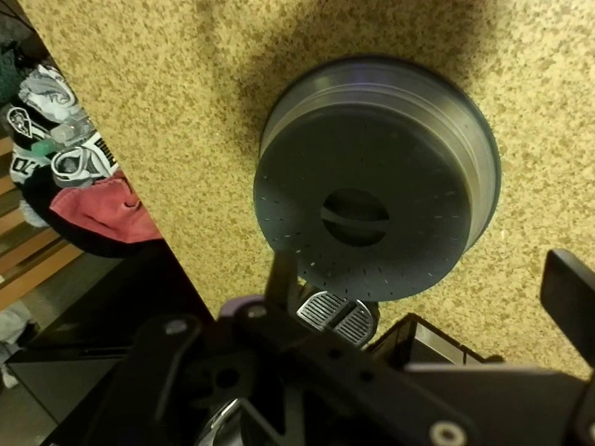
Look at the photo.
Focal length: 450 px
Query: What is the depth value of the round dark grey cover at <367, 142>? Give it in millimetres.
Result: Approximately 380 millimetres
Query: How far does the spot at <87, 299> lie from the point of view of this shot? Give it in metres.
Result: Approximately 1.234 metres
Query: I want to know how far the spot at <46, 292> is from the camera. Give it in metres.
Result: Approximately 1.192 metres
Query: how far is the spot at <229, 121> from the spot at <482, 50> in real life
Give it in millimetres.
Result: Approximately 274 millimetres
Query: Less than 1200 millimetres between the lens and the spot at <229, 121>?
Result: Yes
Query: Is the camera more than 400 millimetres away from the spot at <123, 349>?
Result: Yes
